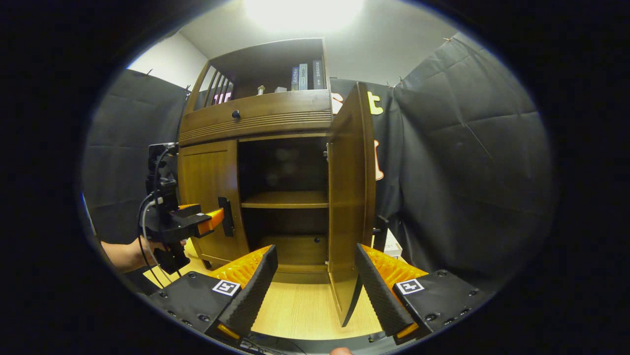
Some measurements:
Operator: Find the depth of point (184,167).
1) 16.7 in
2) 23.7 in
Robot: 1) 16.7 in
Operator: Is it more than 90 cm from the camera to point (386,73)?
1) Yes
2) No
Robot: 1) Yes
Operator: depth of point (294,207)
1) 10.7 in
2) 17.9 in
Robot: 2) 17.9 in
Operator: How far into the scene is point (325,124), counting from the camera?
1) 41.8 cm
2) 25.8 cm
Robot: 1) 41.8 cm
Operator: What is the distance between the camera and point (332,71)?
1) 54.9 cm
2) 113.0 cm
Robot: 2) 113.0 cm
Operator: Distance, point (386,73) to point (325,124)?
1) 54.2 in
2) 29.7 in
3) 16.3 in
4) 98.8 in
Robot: 1) 54.2 in
